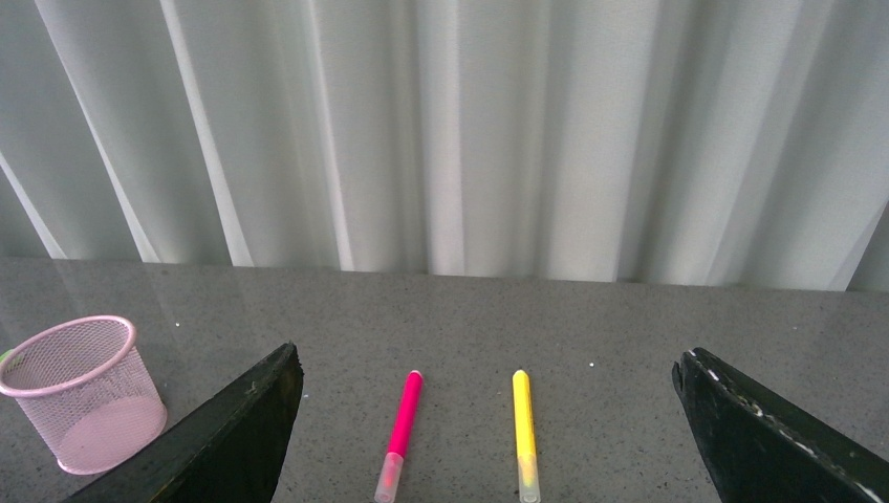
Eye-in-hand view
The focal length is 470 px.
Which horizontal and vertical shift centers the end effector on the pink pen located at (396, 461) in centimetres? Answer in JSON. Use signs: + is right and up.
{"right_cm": -5.2, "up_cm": -26.6}
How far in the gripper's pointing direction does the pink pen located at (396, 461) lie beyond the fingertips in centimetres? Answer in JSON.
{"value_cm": 17.0}
